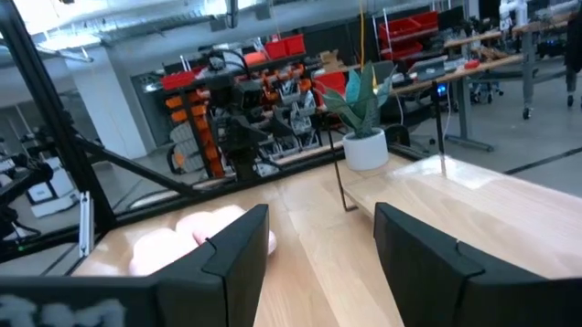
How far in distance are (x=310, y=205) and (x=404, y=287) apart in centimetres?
49.3

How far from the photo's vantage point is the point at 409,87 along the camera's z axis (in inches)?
92.53

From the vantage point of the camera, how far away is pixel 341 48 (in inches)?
192.16

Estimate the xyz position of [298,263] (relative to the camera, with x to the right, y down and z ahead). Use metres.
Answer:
(0.011, 0.139, 0.408)

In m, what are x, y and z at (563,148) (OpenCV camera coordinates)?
(2.164, -0.120, 2.321)

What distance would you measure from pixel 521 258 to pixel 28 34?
2.839 ft

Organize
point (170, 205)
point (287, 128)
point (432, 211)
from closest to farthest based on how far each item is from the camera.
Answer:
point (432, 211), point (287, 128), point (170, 205)

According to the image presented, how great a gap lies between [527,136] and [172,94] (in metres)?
3.286

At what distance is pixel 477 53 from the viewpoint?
8.494ft

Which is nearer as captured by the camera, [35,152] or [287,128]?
[287,128]

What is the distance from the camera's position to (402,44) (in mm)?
4664

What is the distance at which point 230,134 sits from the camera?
0.571 m

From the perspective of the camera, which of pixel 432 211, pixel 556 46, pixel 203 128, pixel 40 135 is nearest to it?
pixel 432 211

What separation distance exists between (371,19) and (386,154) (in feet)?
15.803

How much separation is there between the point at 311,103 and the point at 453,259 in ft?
7.538

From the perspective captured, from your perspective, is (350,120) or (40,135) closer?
(350,120)

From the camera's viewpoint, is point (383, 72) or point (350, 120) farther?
point (383, 72)

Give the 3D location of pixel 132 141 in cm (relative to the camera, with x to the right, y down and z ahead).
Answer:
(-284.7, -40.1, 528.7)

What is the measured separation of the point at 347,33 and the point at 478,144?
9.829ft

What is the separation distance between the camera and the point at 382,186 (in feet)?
1.515

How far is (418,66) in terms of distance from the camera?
2357mm

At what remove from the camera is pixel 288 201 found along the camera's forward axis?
0.619m

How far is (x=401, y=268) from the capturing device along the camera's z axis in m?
0.084
